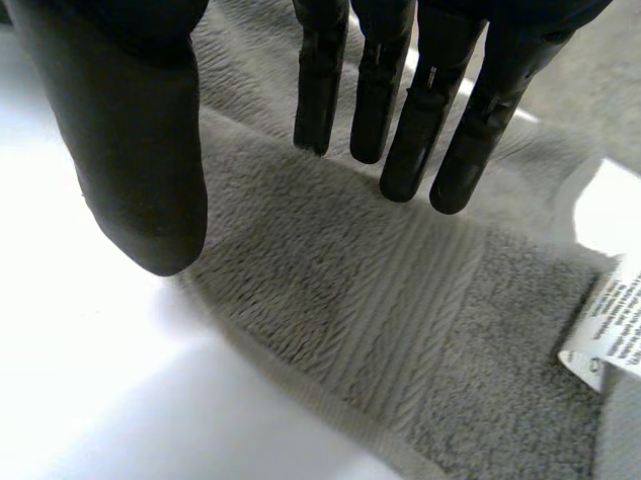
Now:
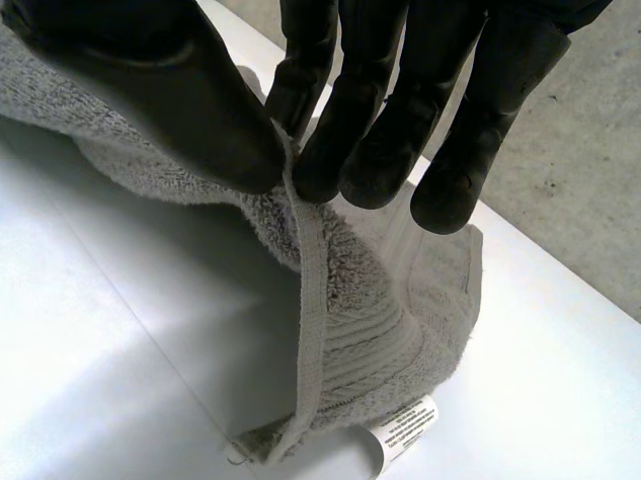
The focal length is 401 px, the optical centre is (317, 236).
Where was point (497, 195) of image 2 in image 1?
[614, 141]
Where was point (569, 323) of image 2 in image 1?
out of view
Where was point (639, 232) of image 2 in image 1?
out of view
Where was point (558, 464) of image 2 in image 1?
out of view
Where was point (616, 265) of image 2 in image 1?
out of view
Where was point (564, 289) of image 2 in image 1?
out of view
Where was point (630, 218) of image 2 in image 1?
out of view
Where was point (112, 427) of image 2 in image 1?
[184, 395]
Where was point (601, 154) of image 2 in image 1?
out of view
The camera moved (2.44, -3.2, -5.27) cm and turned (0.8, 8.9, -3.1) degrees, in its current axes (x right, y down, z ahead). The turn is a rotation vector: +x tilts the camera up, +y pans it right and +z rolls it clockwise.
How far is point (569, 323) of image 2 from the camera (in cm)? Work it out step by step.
In image 1: out of view, so can't triangulate
Depth ≈ 43.1 cm
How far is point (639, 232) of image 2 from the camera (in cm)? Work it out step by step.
In image 1: out of view, so can't triangulate
Depth ≈ 50.6 cm
